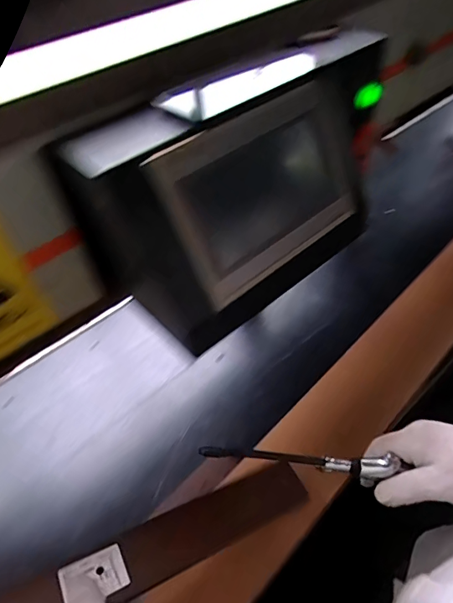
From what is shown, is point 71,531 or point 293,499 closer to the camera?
point 293,499

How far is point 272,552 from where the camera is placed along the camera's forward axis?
51.1 cm

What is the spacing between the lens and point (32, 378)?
77.1 centimetres

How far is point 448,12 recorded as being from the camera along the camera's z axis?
27.72 inches

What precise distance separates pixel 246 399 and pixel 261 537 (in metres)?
0.235

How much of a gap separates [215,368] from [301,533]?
12.02 inches

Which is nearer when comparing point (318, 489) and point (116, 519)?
point (318, 489)

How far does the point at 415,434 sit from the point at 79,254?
404 millimetres

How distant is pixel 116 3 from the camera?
0.993 metres

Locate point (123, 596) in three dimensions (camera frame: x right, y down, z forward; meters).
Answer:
(-0.102, 0.293, 0.413)

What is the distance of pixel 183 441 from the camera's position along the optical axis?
2.179 ft

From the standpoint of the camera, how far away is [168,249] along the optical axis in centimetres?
36.6

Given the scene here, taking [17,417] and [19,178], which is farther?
[17,417]

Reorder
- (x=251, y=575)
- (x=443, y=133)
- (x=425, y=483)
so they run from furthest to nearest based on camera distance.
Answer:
1. (x=443, y=133)
2. (x=251, y=575)
3. (x=425, y=483)

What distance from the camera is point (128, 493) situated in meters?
0.625

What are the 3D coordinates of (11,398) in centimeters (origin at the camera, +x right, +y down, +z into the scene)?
(-38.7, 17.5, 74.8)

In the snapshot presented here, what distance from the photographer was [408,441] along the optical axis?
0.443 m

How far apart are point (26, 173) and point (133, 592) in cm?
41.7

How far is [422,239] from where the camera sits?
106.1cm

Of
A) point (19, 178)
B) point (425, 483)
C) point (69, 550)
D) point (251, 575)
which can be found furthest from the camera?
point (69, 550)

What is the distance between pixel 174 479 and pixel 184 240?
0.426m

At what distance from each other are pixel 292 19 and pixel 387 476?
21.30 inches

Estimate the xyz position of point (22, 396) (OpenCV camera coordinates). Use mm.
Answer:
(-367, 172, 750)
